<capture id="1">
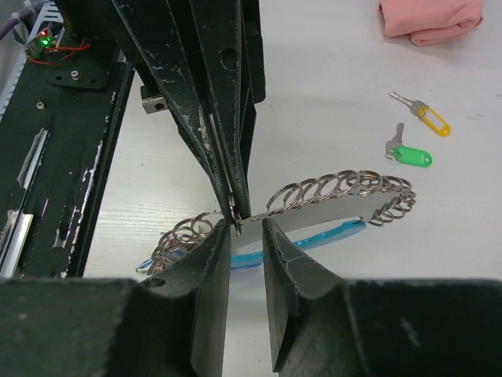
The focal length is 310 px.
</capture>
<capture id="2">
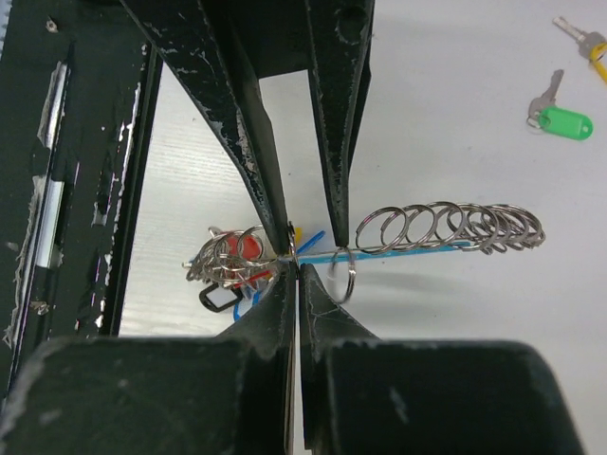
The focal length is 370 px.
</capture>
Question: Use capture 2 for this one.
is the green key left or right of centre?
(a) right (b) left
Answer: a

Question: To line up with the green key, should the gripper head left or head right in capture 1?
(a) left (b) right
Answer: b

